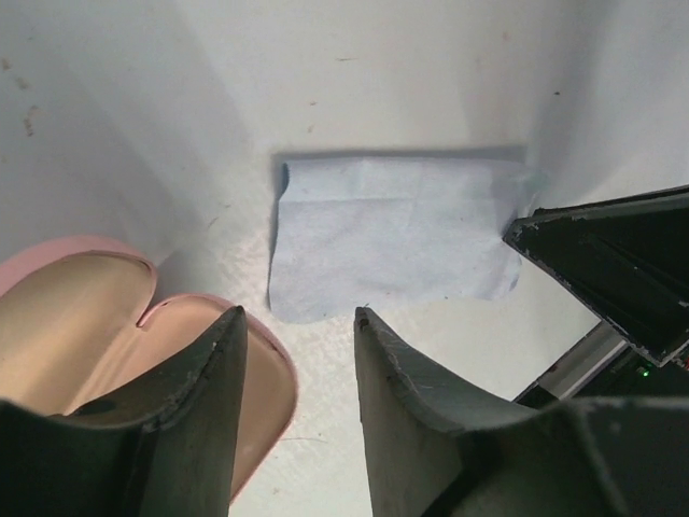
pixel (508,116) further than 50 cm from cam Nope.
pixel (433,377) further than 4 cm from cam Yep.
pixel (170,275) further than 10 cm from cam Yep.
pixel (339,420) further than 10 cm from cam Yep.
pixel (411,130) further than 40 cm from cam Nope.
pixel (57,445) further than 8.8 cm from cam Nope.
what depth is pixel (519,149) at It's 22.8 cm away.
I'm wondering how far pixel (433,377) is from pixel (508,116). It comes to 16.4 cm.
